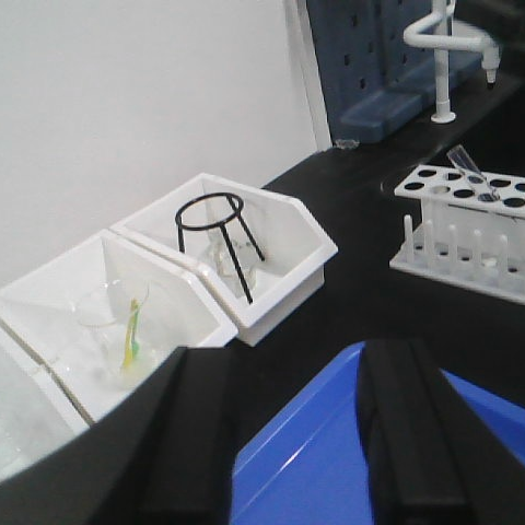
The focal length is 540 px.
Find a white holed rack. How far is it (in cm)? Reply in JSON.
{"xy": [502, 248], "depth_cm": 57.6}
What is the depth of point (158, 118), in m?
0.756
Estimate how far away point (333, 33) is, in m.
0.918
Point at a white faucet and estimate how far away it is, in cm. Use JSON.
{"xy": [439, 19], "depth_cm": 89.5}
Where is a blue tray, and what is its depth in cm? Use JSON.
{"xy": [301, 473], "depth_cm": 46.7}
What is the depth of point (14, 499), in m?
0.069
